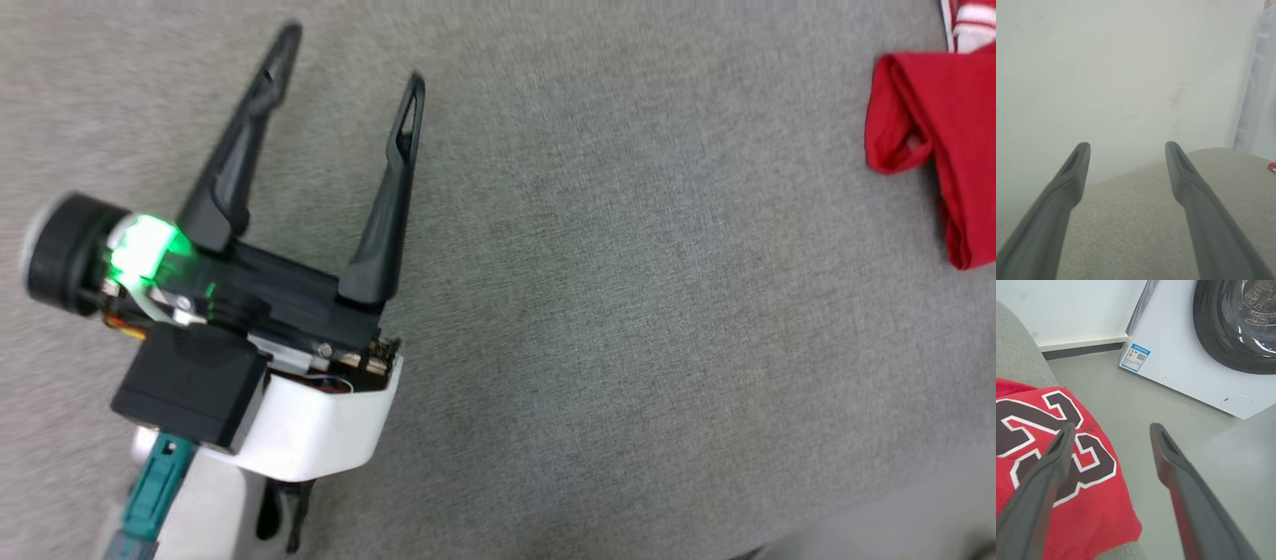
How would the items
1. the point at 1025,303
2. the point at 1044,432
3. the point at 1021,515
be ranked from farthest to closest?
the point at 1025,303 → the point at 1044,432 → the point at 1021,515

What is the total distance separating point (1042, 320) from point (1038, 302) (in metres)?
0.051

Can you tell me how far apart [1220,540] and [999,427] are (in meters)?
0.139

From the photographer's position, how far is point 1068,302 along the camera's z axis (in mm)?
515

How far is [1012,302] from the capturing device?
1.368ft

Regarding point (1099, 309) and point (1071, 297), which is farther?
point (1099, 309)

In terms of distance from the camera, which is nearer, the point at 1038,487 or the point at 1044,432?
the point at 1038,487

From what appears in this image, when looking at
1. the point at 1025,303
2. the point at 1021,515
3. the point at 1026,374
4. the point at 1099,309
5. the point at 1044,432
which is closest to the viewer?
the point at 1021,515

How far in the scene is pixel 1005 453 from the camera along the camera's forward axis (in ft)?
0.371

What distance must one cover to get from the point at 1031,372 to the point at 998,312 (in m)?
0.112

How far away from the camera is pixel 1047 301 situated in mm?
473

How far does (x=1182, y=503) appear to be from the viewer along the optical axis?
0.070m

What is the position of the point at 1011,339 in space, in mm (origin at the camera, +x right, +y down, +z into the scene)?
(-150, -98, 210)

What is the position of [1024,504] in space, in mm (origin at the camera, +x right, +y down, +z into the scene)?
(-36, 28, 58)

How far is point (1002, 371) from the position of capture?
0.567 feet

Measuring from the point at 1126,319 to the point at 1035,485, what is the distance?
767 millimetres

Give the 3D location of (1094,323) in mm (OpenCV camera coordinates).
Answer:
(-143, -333, 637)

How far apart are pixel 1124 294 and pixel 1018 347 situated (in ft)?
1.712

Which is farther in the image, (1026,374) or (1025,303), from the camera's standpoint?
(1025,303)

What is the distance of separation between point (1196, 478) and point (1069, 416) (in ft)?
0.395

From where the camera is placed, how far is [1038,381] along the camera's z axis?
0.196m

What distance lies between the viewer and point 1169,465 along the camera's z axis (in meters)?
0.082

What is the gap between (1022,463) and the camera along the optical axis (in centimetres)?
11.4
